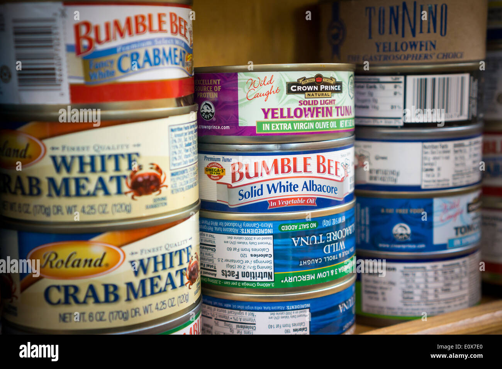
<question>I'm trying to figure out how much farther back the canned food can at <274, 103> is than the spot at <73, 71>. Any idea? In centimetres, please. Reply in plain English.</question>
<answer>6 centimeters more distance.</answer>
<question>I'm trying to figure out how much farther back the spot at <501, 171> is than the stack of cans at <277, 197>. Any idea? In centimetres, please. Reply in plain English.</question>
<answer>11 centimeters more distance.</answer>
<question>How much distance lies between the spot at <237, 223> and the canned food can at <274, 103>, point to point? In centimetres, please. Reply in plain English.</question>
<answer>Roughly 7 centimeters.</answer>
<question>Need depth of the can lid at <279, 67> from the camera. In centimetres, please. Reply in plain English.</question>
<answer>It's roughly 42 centimeters from the lens.</answer>
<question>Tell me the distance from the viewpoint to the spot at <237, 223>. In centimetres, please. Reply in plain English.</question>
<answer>Close to 43 centimeters.</answer>
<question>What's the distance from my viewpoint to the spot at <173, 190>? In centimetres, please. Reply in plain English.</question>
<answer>39 centimeters or so.</answer>
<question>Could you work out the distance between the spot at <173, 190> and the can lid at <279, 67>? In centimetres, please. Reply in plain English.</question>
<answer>~9 centimeters</answer>
